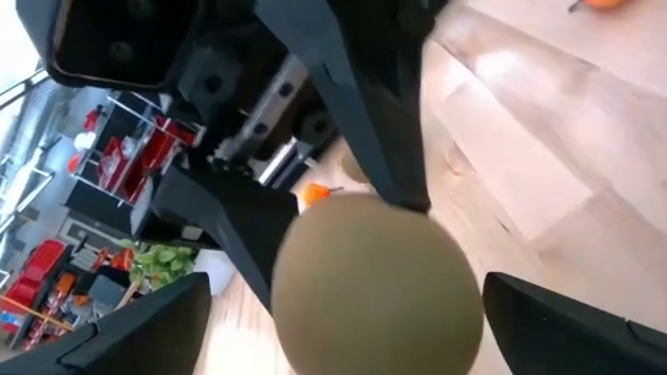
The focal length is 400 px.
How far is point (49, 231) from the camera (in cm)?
495.7
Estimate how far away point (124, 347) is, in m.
0.07
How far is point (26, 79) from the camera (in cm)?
415.6
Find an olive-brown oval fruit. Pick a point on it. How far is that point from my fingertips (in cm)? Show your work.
Where the fingertips would meet: pixel (350, 294), depth ≈ 11.0 cm
Olive-brown oval fruit: pixel (377, 300), depth ≈ 7.9 cm
Forward = object depth - fingertip depth = 7.9 - 11.0 = -3.1 cm
Right of the fingertips ≈ 0.2 cm
Down from the fingertips ≈ -0.4 cm
Total distance = √(forward² + right² + down²) = √((-3.1)² + 0.2² + (-0.4)²) = 3.1 cm
